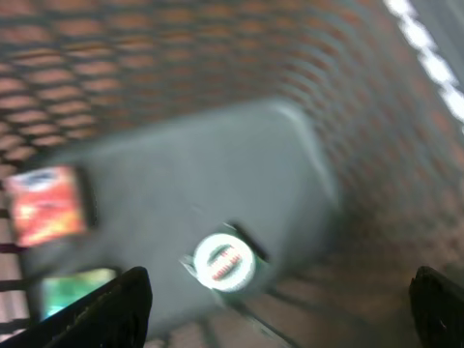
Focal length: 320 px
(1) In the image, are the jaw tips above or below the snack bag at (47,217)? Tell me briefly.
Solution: In the image, the jaw tips are below the snack bag at (47,217).
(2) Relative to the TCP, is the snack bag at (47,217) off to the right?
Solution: No
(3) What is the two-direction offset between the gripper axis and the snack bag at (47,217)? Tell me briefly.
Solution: The gripper should go 0.223 m left and 0.097 m down.
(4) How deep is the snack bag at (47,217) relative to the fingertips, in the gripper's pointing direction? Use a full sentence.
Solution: Along the tool axis, the snack bag at (47,217) sits beyond the tool tip by 0.181 m.
